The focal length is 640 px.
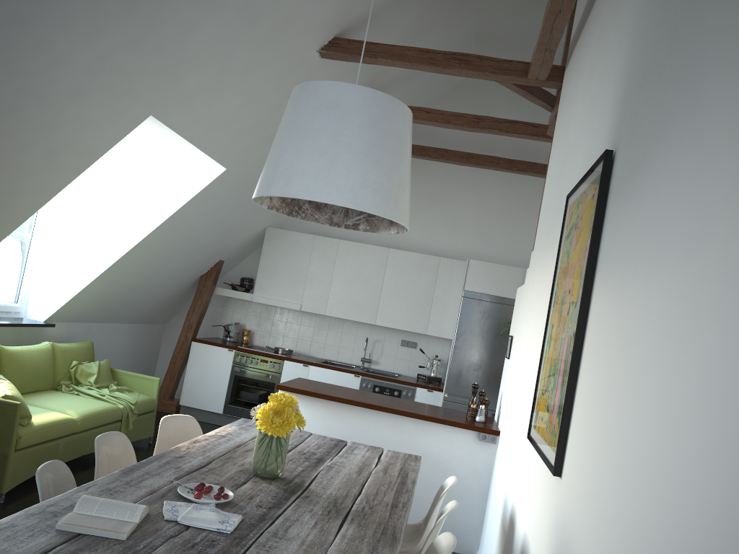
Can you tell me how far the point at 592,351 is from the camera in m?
2.10

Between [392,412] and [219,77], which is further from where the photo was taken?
[392,412]

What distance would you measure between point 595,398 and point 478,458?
9.31 ft

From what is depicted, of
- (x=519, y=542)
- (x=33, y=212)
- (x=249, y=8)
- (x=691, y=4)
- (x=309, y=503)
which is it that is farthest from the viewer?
(x=33, y=212)

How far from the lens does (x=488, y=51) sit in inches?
288

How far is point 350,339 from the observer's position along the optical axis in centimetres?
787

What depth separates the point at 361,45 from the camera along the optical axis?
4.92 meters

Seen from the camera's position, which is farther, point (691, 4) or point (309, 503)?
point (309, 503)

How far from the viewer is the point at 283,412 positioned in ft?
9.02

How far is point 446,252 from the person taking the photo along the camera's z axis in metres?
7.81

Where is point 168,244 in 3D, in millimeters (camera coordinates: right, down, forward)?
(-1935, -316, 6161)

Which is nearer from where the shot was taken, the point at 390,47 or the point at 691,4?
the point at 691,4

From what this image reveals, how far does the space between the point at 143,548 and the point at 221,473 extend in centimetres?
88

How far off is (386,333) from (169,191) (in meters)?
3.25

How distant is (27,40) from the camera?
10.1 feet

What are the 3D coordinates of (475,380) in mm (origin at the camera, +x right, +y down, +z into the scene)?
(1144, 1113, 6876)

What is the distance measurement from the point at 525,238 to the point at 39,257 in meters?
5.24

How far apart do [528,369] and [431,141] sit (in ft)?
15.9

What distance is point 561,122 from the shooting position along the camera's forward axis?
423 centimetres

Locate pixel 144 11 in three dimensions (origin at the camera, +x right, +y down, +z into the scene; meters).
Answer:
(-1.20, -1.42, 3.42)

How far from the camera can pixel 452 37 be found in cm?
660

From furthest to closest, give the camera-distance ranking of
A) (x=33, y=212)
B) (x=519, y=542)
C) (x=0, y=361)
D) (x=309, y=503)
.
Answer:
(x=0, y=361) → (x=33, y=212) → (x=519, y=542) → (x=309, y=503)

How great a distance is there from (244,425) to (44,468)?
1516 millimetres
